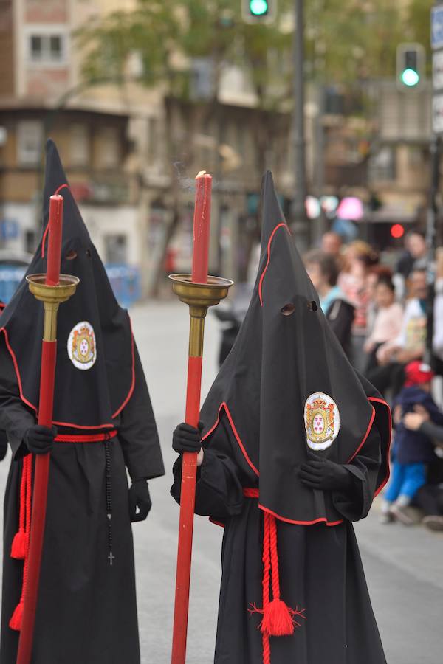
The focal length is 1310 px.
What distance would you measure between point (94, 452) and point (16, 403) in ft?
1.15

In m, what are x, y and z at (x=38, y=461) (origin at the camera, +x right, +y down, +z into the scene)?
(-0.64, 0.45, 4.59)

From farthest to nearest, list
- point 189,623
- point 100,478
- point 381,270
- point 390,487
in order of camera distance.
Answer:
1. point 381,270
2. point 390,487
3. point 189,623
4. point 100,478

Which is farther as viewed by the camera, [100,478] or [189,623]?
[189,623]

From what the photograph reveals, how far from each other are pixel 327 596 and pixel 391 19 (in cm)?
4161

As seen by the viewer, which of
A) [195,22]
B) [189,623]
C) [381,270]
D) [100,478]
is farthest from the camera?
[195,22]

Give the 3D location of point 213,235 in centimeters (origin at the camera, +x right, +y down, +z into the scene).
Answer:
(-29, -330, 4478)

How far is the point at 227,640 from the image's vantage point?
410 centimetres

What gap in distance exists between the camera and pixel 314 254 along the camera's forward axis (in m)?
9.38

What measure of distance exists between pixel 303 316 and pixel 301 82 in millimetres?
11823

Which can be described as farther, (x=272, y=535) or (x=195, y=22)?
(x=195, y=22)

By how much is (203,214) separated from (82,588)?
1.83m

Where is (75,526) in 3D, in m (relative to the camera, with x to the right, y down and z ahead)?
(-0.56, 0.74, 4.98)

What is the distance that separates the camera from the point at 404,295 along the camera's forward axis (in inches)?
554

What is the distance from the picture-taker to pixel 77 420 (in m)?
4.96

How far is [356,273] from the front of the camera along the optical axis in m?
13.1

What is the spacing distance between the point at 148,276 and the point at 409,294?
117 ft

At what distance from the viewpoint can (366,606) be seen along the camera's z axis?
13.8 ft

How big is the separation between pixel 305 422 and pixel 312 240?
37283mm

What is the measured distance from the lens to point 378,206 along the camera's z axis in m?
33.3

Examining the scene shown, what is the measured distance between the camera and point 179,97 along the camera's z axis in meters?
42.0

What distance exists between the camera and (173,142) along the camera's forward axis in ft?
147

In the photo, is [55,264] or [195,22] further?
[195,22]
